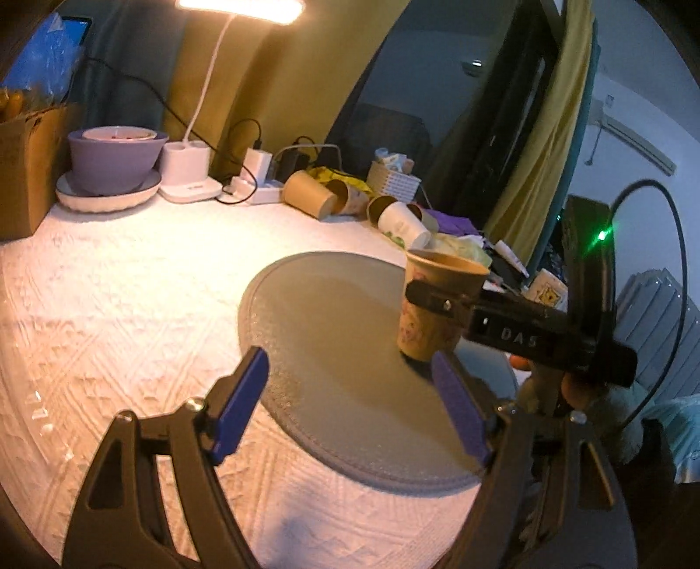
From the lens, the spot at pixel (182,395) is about 0.128 metres away.
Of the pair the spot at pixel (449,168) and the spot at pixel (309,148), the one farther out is the spot at pixel (449,168).
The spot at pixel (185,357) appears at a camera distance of 0.151 metres.
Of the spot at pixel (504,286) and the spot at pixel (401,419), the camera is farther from the spot at pixel (504,286).
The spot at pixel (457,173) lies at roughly 1.173 metres from the camera.
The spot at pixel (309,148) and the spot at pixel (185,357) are 0.481 metres apart.
